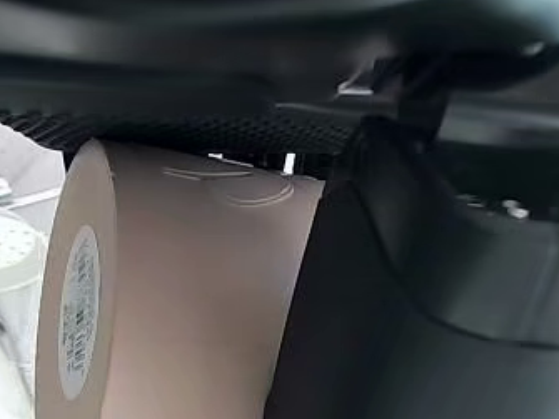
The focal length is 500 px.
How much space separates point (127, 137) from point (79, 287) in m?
0.030

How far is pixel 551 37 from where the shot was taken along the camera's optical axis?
58 millimetres

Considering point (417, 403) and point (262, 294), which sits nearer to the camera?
point (417, 403)

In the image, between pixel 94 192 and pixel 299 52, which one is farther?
pixel 94 192

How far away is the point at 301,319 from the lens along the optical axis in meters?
0.074

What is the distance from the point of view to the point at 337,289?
0.218 feet

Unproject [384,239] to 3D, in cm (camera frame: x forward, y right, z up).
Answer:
(6.0, 1.2, -0.4)

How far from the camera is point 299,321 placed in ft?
0.243

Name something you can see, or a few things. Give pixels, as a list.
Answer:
- cup (166, 333)

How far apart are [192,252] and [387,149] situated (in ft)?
0.123

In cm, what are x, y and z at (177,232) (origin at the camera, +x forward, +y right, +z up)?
(8.4, -1.7, -0.4)

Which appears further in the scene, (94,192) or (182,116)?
(94,192)

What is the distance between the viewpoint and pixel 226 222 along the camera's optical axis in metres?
0.088

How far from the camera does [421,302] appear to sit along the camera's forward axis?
0.057m

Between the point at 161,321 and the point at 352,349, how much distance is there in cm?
3.2

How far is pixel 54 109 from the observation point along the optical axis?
6.4cm

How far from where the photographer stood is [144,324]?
0.077 meters
